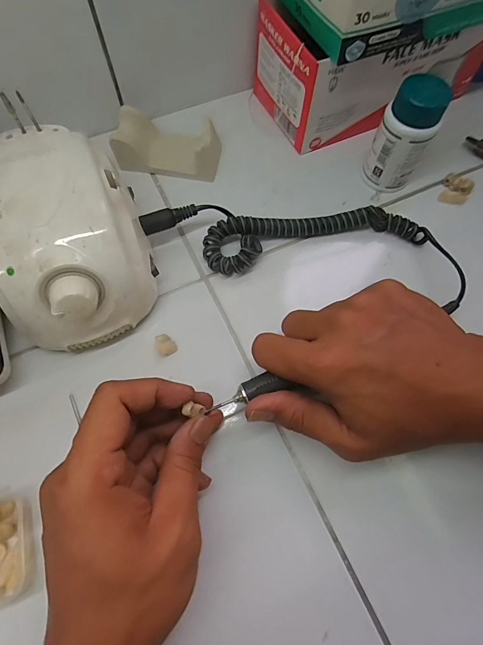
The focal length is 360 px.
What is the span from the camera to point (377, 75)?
1.001 ft

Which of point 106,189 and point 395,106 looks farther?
point 395,106

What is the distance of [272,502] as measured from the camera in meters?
0.240

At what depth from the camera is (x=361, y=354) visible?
0.646ft

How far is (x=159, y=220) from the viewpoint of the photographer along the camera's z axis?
0.931 ft

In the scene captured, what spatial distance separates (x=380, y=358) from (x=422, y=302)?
0.058 m

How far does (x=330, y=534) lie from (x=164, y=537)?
115 millimetres

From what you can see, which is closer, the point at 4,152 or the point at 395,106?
the point at 4,152

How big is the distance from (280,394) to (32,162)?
0.711 ft

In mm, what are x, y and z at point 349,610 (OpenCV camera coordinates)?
(64, 171, 214)

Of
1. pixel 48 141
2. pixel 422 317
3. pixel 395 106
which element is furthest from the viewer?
pixel 395 106

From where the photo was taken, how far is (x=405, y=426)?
0.197m

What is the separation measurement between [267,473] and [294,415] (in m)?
0.057

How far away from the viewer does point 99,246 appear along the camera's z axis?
0.231 m

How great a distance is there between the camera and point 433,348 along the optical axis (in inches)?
7.93

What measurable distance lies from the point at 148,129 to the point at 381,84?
0.695 ft

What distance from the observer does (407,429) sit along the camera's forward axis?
19.8 cm

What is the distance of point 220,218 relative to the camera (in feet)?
0.994

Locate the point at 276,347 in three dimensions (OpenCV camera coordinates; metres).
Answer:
(0.022, 0.016, 0.222)

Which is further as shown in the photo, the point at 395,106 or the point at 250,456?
the point at 395,106

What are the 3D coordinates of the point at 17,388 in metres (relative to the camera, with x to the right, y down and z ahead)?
(-0.162, 0.048, 0.262)

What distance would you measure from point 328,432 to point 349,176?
248mm

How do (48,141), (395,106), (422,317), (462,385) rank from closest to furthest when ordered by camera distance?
(462,385), (422,317), (48,141), (395,106)
